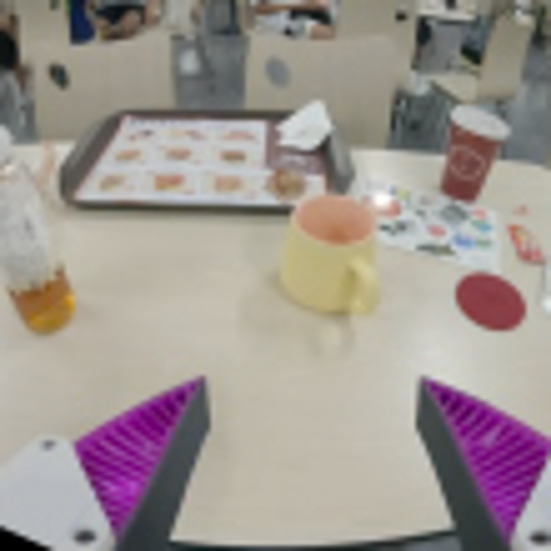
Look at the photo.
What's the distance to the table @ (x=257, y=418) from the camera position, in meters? About 0.36 meters.
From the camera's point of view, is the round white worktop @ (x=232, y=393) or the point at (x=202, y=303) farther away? It would be the point at (x=202, y=303).
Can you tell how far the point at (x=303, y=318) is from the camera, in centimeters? Estimated at 45 centimeters.
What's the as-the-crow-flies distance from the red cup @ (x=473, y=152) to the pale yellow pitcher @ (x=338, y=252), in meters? Roughly 0.31 meters.
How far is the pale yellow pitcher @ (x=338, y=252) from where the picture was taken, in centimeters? The depth is 40 centimeters.
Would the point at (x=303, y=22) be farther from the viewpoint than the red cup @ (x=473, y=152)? Yep
